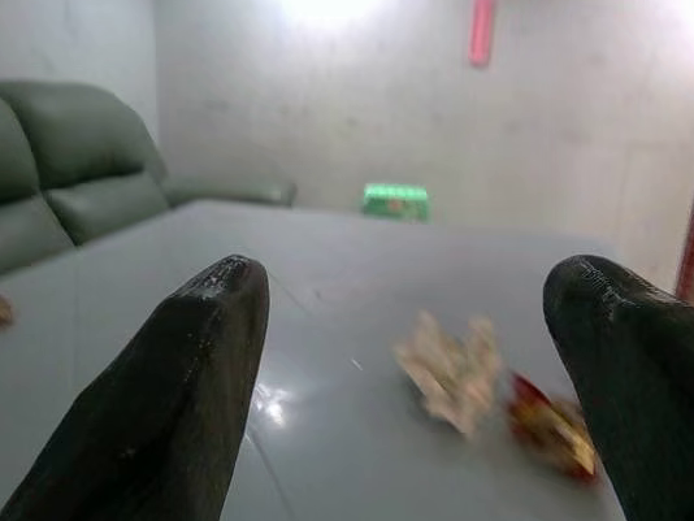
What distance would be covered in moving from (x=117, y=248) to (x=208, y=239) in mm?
135

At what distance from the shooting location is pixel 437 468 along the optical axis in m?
0.330

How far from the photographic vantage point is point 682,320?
0.069m

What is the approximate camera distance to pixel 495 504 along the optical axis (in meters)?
0.298

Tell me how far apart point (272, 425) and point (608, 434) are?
32.6cm

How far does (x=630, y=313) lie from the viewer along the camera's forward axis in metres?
0.073

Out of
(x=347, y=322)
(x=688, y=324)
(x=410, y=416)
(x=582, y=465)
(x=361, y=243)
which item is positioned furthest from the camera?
(x=361, y=243)

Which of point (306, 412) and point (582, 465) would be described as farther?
point (306, 412)

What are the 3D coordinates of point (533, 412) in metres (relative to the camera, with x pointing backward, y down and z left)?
(-0.338, 0.098, -0.121)

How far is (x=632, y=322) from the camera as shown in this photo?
0.072 metres

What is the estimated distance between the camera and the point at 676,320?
0.069m

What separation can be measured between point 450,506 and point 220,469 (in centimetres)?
26.3

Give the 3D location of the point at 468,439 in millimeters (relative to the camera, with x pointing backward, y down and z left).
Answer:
(-354, 120, -82)

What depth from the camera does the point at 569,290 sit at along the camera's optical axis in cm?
9.1

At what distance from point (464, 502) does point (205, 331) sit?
0.278 m

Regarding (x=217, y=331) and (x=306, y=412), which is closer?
(x=217, y=331)

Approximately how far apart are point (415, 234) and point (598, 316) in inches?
32.13

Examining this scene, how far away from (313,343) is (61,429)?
436mm

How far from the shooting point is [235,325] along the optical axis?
0.260ft

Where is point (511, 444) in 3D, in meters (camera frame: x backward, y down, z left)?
(-0.347, 0.121, -0.108)

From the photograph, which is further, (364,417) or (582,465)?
(364,417)

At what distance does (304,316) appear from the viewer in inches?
21.83

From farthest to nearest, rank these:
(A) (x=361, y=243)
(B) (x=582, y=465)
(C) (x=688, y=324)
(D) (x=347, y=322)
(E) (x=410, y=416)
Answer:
(A) (x=361, y=243) > (D) (x=347, y=322) > (E) (x=410, y=416) > (B) (x=582, y=465) > (C) (x=688, y=324)
